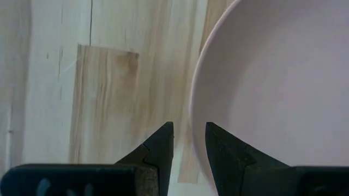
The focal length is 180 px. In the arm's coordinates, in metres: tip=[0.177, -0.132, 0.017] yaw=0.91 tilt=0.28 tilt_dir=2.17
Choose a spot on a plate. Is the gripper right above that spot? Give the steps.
Plate: at (272, 81)
Where the gripper would land: (184, 120)
Error right in the image ~ 0.073 m
Error up in the image ~ 0.031 m
Image right, in the arm's axes = (cos(yaw), sin(yaw)) = (cos(0.91), sin(0.91)) = (0.614, 0.790)
Image up, in the arm's axes = (-sin(yaw), cos(yaw)) = (-0.790, 0.614)
Move = error right * image right + error up * image up = 0.073 * (0.614, 0.790) + 0.031 * (-0.790, 0.614) = (0.020, 0.077) m
Target = tip + move = (0.177, -0.132) + (0.020, 0.077) = (0.197, -0.055) m
Length of the move = sqrt(0.020**2 + 0.077**2) = 0.080 m
Lined up (within 0.02 m)? 0.080 >= 0.02, so no
